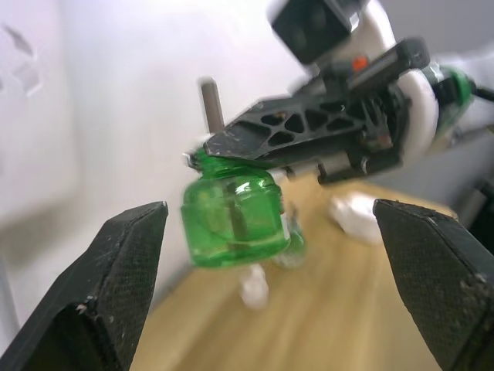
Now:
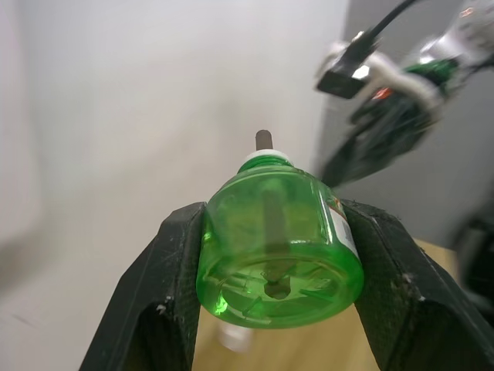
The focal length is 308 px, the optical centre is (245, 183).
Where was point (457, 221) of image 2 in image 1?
[457, 187]
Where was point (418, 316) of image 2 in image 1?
on the gripper
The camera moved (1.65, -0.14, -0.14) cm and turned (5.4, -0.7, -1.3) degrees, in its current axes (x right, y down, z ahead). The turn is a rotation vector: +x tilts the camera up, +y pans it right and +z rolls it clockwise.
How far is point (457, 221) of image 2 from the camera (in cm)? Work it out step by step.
Match in image 1: (457, 187)
Lens distortion: small
Corrected for the turn = (457, 187) rotated by (-5.4, 0.7, 1.3) degrees = (464, 221)
Shift in x = 464 - 457 = 7 px, too small to triangulate
Depth ≈ 79.9 cm
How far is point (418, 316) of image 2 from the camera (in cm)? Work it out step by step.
Match in image 1: it moves with the camera, so can't triangulate
Depth ≈ 5.8 cm
